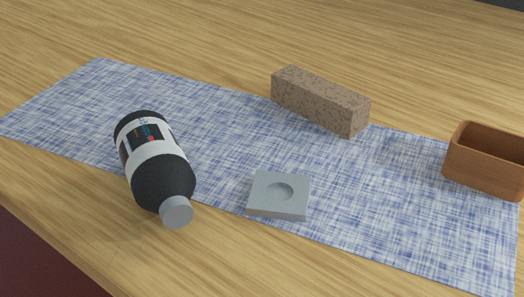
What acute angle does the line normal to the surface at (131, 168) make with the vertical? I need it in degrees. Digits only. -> 59
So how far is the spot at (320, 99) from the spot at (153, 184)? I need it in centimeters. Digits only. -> 24
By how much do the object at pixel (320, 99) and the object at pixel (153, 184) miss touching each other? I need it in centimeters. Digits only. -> 16
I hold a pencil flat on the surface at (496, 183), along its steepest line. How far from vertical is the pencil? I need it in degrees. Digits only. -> 0
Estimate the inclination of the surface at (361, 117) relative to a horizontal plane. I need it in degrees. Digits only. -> 90
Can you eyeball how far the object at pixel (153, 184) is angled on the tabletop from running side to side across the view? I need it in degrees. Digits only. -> 66
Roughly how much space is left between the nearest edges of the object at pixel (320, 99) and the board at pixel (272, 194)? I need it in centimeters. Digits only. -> 9
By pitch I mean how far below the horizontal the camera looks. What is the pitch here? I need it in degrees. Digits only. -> 37
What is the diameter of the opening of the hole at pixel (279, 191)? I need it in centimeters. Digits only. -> 3
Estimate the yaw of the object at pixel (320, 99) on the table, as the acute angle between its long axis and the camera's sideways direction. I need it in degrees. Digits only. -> 43
